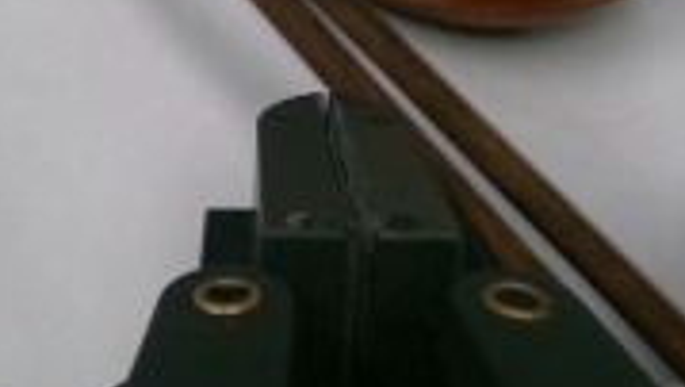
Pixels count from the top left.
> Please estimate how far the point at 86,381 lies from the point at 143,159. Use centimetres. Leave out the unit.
3.3
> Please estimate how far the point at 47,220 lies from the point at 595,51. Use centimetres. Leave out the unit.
8.8
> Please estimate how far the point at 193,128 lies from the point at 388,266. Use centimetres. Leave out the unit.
6.3
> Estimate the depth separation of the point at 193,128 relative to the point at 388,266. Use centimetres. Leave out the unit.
5.5
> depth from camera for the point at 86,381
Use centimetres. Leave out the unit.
11.1
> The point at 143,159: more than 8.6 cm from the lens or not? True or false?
true
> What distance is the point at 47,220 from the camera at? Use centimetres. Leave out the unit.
12.0
